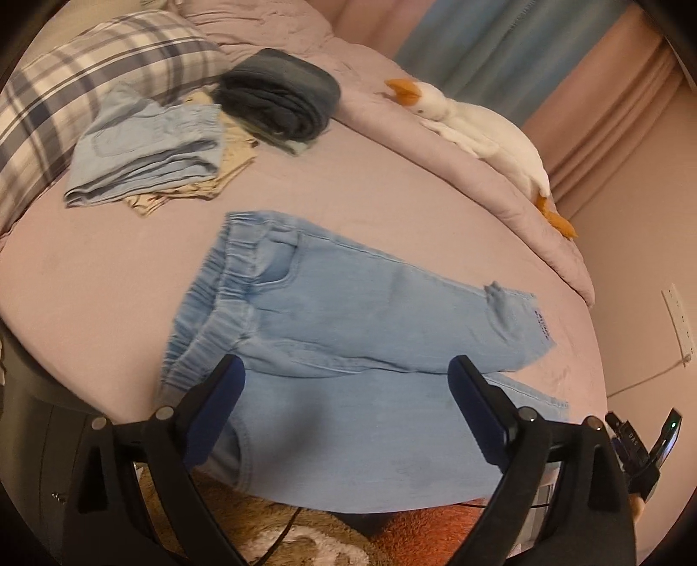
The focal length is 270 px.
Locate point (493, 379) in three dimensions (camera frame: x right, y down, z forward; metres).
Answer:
(0.212, 0.141, 0.334)

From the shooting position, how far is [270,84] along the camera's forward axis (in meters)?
0.327

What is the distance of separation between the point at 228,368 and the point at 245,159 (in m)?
0.334

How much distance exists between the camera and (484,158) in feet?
2.272

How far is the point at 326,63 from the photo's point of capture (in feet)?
1.884

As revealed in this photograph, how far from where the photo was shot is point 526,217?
0.652 metres

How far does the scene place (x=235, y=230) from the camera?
0.228 metres

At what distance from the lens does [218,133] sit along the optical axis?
0.280m

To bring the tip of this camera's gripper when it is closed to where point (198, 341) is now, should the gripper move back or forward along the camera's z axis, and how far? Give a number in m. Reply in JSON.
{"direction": "forward", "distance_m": 0.043}

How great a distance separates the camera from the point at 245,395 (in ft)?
0.656

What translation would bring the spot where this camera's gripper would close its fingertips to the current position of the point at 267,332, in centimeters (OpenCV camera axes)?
(-7.2, 0.8, 9.7)

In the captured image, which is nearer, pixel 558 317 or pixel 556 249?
pixel 558 317

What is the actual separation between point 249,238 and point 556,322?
72.4 cm

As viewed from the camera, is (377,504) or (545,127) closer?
(377,504)

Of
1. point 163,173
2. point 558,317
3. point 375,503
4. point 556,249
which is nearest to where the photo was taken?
point 375,503

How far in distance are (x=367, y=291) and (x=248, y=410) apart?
18.4 centimetres

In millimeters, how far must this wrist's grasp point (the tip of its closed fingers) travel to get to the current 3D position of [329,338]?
119

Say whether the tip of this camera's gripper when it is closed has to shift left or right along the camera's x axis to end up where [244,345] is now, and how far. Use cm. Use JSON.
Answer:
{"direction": "left", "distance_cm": 8.1}

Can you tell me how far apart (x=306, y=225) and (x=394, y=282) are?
0.130 m

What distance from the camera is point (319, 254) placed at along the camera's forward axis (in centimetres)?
29.9

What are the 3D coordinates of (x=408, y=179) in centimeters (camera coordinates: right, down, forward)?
(12.9, -22.5, 53.6)

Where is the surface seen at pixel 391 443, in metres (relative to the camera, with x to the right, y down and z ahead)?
(0.043, 0.160, 0.232)

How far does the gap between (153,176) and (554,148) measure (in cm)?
177.6

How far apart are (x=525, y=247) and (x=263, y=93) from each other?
76.5cm

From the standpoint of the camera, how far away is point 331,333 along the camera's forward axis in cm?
25.0

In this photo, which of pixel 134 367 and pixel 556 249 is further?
pixel 556 249

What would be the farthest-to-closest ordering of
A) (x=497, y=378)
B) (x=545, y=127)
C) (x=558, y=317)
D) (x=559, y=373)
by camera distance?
(x=545, y=127) → (x=558, y=317) → (x=559, y=373) → (x=497, y=378)
